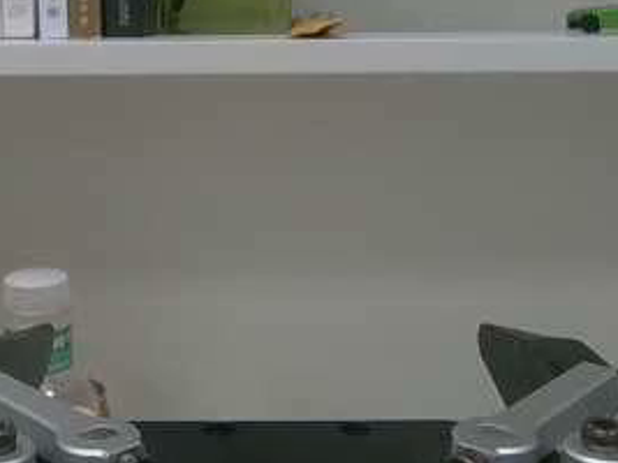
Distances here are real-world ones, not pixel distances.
straight-line distance the spot at column 86, row 130 to the spot at column 609, row 188:
43.2 cm
depth reading for the spot at column 19, row 121:
71.8 cm
camera range to the spot at column 86, row 130:
72.5 cm
the spot at column 609, row 188 distance to camera:
77.6 cm
